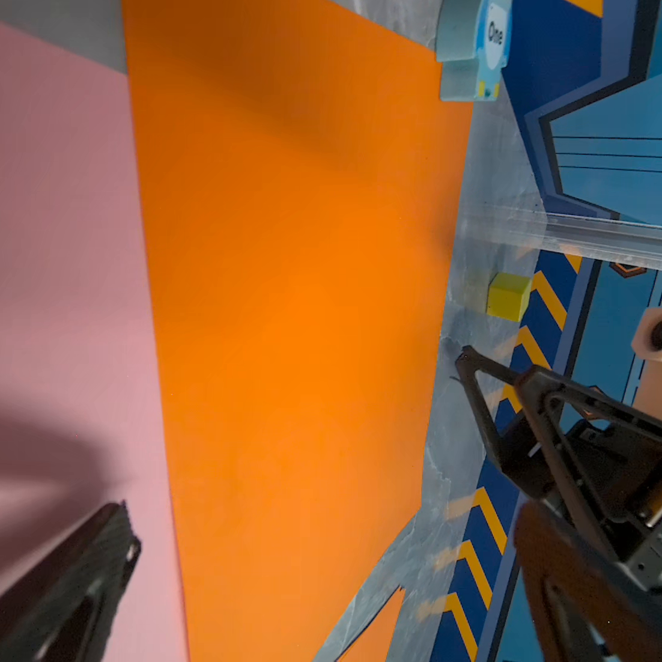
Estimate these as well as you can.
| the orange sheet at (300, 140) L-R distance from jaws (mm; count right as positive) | -8 |
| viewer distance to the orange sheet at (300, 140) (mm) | 128 |
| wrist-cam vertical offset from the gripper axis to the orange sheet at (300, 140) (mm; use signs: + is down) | -71 |
